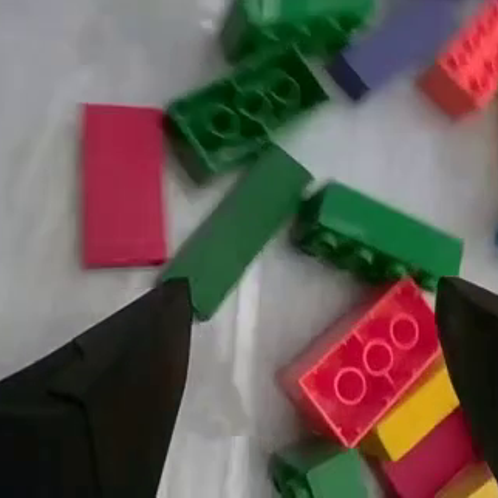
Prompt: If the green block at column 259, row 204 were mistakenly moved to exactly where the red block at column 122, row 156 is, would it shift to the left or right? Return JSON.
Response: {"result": "left"}

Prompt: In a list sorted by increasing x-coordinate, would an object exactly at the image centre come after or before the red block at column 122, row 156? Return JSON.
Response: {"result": "after"}

